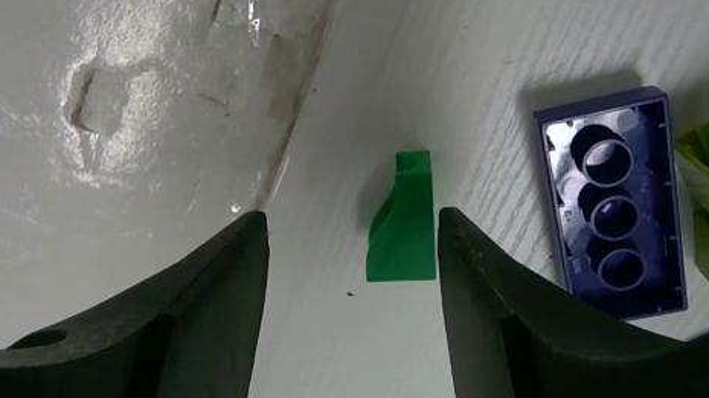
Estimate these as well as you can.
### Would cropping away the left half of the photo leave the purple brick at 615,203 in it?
Yes

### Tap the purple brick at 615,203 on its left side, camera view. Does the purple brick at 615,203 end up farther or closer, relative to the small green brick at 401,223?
Farther

